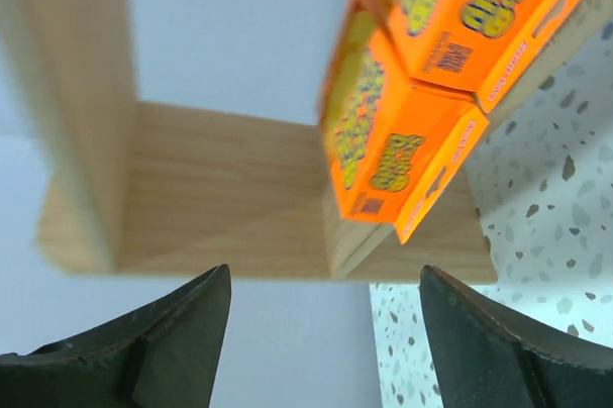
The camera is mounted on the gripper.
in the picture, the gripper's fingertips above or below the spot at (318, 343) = above
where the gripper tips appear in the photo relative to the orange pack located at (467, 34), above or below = below
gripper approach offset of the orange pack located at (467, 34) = 4.0 inches
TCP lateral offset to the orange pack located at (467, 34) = right: 2.5 inches
